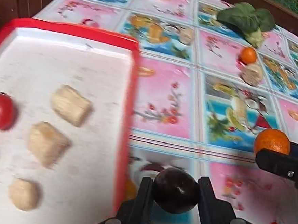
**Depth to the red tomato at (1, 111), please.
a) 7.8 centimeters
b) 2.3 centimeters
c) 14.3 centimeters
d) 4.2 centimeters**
c

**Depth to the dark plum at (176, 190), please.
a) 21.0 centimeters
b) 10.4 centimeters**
b

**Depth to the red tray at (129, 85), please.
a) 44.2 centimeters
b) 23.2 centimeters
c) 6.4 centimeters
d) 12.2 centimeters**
b

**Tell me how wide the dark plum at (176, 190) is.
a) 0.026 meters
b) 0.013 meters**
a

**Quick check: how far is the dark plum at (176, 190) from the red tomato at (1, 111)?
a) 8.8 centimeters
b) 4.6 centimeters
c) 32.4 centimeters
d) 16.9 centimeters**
d

